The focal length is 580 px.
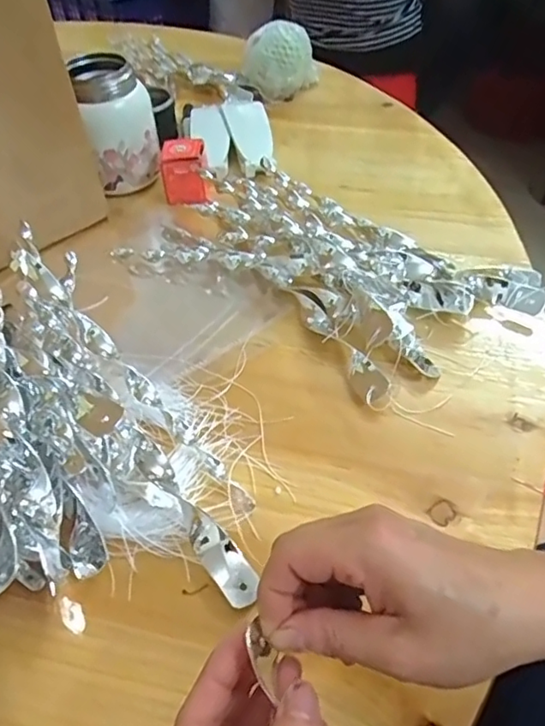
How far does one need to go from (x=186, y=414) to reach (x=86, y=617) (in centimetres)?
15.4

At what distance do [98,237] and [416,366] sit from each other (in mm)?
353

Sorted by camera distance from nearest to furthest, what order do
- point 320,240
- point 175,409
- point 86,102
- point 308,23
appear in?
point 175,409 → point 320,240 → point 86,102 → point 308,23

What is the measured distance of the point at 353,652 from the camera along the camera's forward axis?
0.24m

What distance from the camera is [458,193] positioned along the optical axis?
606 mm

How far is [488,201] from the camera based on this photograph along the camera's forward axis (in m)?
0.59

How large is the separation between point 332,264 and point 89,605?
0.996ft

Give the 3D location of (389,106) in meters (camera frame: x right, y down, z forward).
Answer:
(0.150, -0.329, 0.743)

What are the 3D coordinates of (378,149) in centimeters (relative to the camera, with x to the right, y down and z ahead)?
(12.5, -25.3, 68.4)

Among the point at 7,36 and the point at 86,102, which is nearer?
the point at 7,36

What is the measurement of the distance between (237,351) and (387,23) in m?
1.13

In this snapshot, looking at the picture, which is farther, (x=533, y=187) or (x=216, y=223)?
(x=533, y=187)

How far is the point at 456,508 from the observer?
0.38 meters

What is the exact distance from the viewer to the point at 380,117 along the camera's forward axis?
0.73 m

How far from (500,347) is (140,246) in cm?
40.5

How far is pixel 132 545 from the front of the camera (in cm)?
37.3

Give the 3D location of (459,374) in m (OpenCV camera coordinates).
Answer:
(0.147, 0.009, 0.456)

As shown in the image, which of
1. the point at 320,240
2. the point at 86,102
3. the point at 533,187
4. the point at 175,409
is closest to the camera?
the point at 175,409

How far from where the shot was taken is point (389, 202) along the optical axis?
24.36 inches

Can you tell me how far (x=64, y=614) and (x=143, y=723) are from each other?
0.08 m

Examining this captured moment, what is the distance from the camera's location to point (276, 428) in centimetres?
43.2

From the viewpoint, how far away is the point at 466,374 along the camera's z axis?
0.46 meters

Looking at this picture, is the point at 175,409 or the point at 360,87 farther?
the point at 360,87
